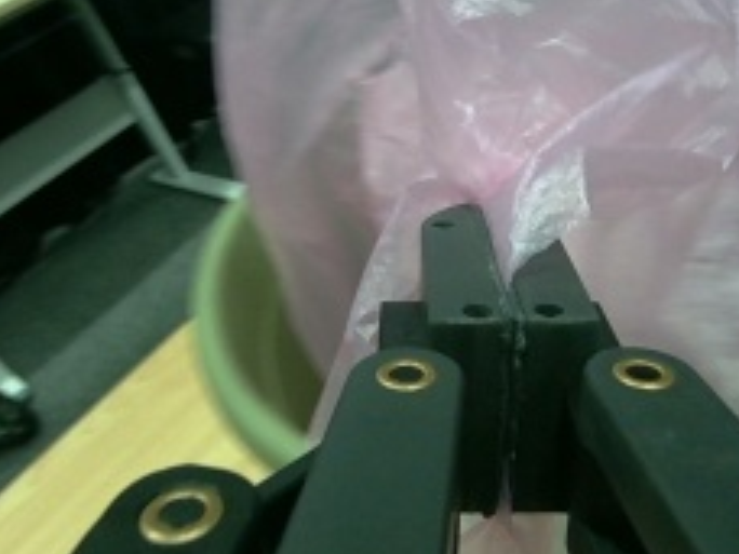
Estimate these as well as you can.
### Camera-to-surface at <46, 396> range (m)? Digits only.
1.65

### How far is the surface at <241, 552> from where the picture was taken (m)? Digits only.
0.06

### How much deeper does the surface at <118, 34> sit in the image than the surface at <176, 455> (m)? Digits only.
1.60

